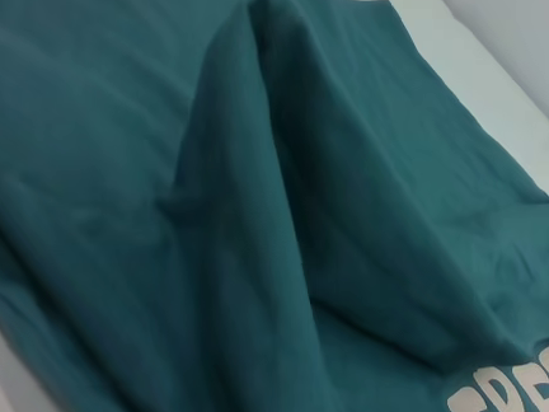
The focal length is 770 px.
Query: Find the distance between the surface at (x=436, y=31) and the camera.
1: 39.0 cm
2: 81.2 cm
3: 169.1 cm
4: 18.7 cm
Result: 2: 81.2 cm
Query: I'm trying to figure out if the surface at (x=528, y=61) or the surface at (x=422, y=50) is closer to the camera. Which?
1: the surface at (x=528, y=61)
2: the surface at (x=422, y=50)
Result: 2: the surface at (x=422, y=50)
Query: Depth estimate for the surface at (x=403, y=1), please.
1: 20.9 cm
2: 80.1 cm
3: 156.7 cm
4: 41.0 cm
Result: 2: 80.1 cm
